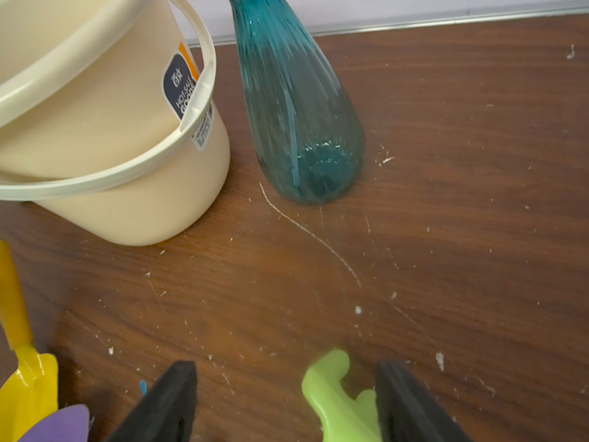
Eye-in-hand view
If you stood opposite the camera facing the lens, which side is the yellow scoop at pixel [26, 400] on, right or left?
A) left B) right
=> B
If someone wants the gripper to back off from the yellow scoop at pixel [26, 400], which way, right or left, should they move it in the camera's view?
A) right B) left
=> A
